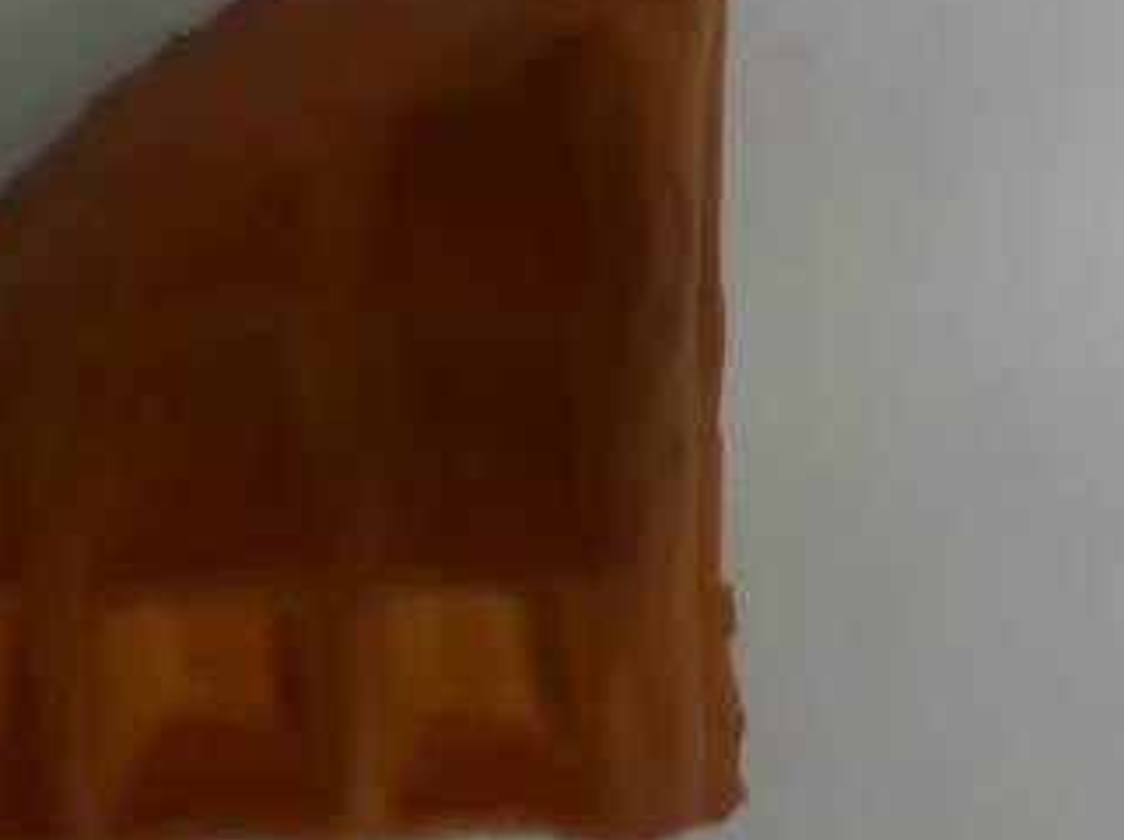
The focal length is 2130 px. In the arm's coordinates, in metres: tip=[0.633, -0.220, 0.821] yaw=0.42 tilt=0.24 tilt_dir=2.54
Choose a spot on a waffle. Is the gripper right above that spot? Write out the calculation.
Waffle: at (302, 432)
Where the gripper would land: (395, 527)
Error right in the picture ≈ -0.007 m
Error up in the picture ≈ 0.008 m
Picture right, in the arm's axes = (cos(yaw), sin(yaw)) = (cos(0.42), sin(0.42)) = (0.913, 0.408)
Picture up, in the arm's axes = (-sin(yaw), cos(yaw)) = (-0.408, 0.913)
Move = error right · picture right + error up · picture up = -0.007 · (0.913, 0.408) + 0.008 · (-0.408, 0.913) = (-0.010, 0.004) m
Goal = tip + move = (0.633, -0.220) + (-0.010, 0.004) = (0.623, -0.216) m
Distance to move = √((-0.010)² + 0.004²) = 0.011 m
Lined up (within 0.02 m)? 0.011 < 0.02, so yes
